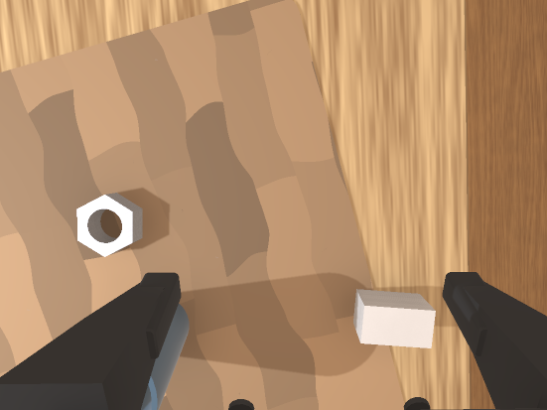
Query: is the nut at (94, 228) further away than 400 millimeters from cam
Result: No.
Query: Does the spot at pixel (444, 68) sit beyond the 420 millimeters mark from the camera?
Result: No.
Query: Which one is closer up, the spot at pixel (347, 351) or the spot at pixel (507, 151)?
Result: spot at pixel (347, 351)
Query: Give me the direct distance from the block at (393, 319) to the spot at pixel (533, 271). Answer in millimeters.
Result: 900
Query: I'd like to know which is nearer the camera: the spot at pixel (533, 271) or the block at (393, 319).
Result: block at (393, 319)
